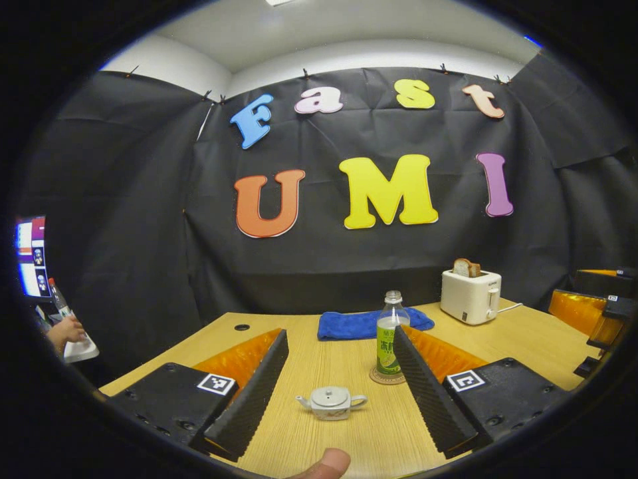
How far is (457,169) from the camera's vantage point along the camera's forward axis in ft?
2.04

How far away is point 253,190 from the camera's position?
2.682ft

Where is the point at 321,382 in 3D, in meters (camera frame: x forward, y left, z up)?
(0.320, 0.003, -0.314)

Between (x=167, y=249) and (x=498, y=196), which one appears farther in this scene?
(x=167, y=249)

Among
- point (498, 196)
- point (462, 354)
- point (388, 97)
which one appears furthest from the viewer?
point (388, 97)

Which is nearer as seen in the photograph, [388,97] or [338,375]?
[338,375]

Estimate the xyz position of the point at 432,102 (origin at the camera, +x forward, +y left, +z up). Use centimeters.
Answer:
(63.4, -48.0, 69.0)

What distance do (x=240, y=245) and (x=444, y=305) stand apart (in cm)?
78.1

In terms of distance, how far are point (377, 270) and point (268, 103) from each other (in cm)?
104.3

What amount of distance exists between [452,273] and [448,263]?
6.9 cm

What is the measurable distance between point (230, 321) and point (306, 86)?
124.6cm

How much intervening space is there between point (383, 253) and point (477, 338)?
0.43 meters

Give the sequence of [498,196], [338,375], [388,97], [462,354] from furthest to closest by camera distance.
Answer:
[388,97], [498,196], [338,375], [462,354]

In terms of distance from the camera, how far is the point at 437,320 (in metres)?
0.51

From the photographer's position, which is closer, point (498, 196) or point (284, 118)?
point (498, 196)

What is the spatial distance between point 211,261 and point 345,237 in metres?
0.57

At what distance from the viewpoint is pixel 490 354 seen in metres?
0.27

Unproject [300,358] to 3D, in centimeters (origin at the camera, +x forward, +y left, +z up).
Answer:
(42.2, 4.9, -31.5)

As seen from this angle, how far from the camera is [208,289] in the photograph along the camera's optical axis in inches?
31.88

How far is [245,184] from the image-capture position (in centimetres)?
82.7

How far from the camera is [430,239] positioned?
649mm

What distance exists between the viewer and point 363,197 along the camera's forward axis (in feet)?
2.34

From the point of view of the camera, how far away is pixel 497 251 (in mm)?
579
